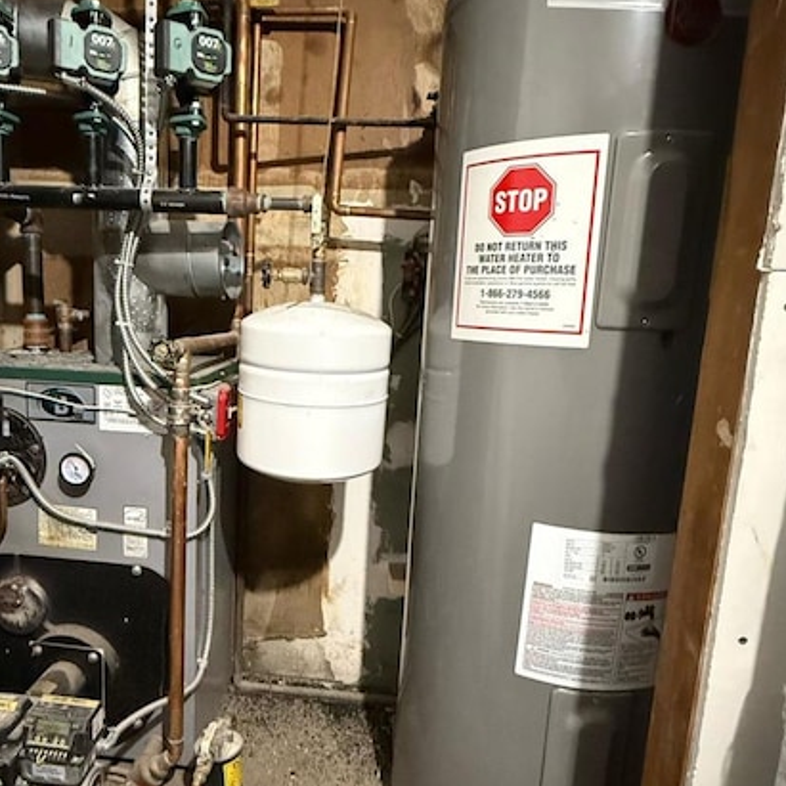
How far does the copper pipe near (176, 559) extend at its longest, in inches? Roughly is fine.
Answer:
About 30 inches.
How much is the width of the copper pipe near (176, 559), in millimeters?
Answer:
About 29 millimeters.
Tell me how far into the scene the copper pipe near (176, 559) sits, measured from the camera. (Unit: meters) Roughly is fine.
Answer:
About 1.42 meters.
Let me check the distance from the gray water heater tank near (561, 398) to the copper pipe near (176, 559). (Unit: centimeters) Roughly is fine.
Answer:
About 75 centimeters.
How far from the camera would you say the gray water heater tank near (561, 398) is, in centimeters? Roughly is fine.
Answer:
About 109 centimeters.
